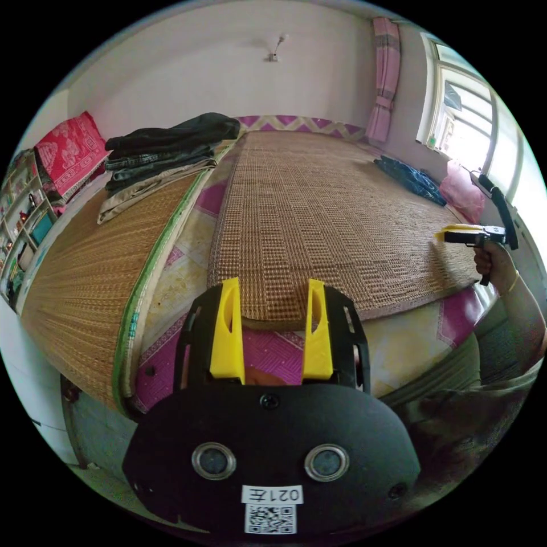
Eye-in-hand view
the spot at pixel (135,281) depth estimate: 0.192 m
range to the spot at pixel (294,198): 0.352 m
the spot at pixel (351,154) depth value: 0.797 m
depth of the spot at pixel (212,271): 0.223 m
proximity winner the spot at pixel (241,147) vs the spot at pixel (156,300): the spot at pixel (156,300)
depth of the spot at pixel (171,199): 0.341 m
